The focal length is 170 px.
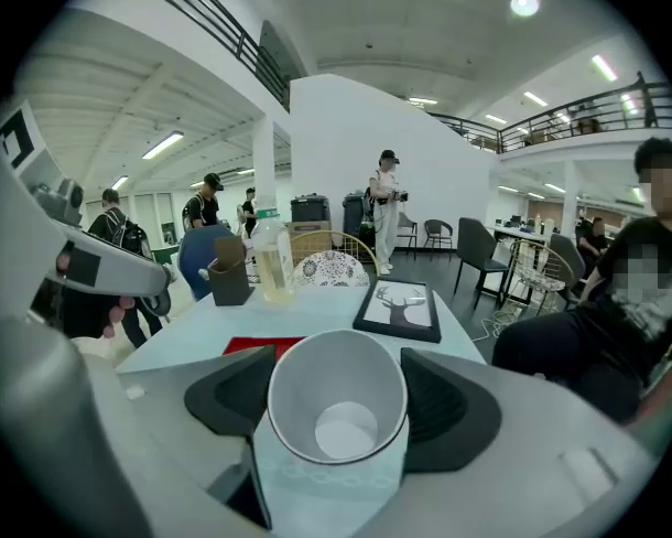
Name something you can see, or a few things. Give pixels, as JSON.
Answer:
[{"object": "cup", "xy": [338, 411]}]

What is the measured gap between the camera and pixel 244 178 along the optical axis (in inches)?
160.71

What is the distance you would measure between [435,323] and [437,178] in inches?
123.97

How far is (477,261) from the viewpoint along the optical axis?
3.705 ft

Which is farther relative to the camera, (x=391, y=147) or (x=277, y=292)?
(x=391, y=147)

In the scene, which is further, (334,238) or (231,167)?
(231,167)

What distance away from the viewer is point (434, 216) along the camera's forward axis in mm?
2617

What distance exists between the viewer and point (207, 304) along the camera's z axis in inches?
14.58

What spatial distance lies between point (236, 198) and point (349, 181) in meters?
3.582

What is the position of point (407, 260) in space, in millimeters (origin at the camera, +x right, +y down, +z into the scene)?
(1128, -133, 2523)

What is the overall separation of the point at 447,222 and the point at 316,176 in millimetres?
2482

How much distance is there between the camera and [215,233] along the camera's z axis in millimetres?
927

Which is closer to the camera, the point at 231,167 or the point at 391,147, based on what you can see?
the point at 391,147

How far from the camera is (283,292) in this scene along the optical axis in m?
0.368

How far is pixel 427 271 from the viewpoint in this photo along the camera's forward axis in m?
2.099

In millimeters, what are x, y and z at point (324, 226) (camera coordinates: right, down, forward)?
(-162, -590, 2274)

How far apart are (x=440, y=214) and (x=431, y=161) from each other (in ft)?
3.082

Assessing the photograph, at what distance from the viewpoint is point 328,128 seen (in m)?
2.419
